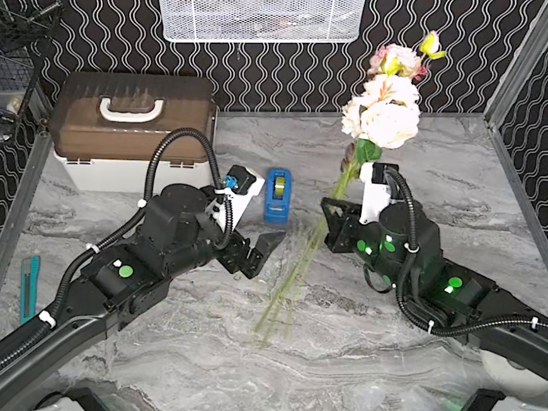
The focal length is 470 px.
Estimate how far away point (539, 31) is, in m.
1.035
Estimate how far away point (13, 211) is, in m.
1.101
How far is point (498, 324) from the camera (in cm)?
52.0
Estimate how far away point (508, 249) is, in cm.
98.2
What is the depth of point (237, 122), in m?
1.208
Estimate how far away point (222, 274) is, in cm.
95.1
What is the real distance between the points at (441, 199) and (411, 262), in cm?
55.9
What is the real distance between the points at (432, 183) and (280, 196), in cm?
36.9
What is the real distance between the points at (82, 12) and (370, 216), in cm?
77.1
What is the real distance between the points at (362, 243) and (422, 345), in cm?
33.7
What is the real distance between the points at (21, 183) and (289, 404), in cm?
79.7
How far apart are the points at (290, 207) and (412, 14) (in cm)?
51.2
